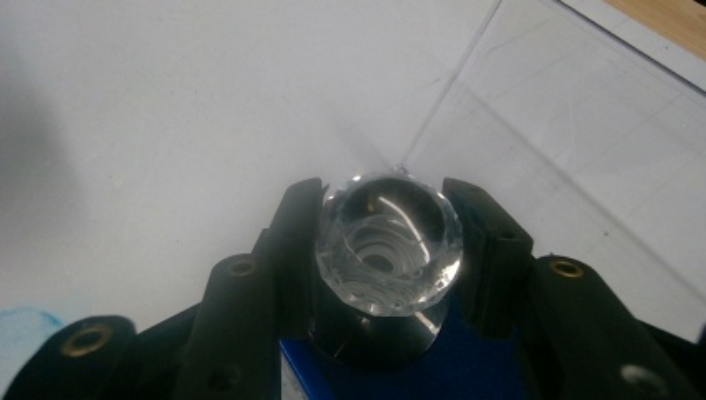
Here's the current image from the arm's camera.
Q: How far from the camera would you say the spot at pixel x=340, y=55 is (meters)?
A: ~0.223 meters
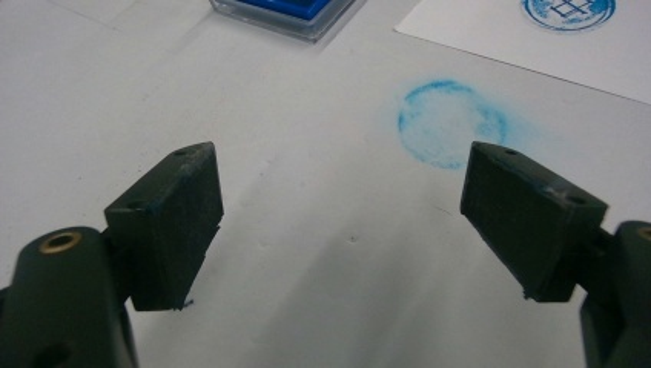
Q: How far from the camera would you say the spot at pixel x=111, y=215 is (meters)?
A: ~0.067 meters
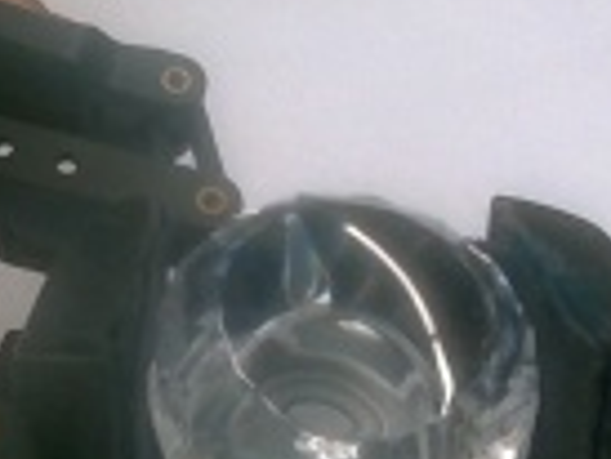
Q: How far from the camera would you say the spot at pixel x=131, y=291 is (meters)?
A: ~0.085 meters
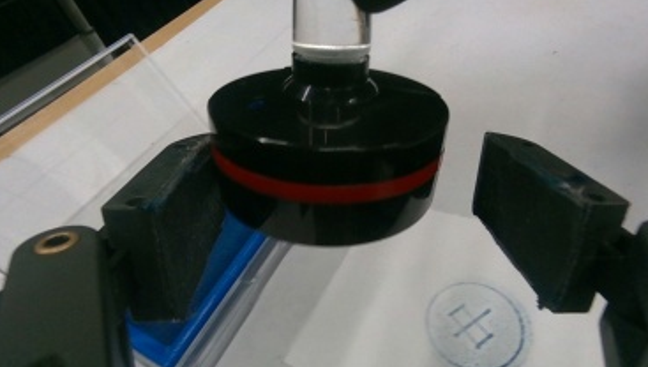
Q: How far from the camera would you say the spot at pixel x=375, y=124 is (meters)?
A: ~0.074 meters
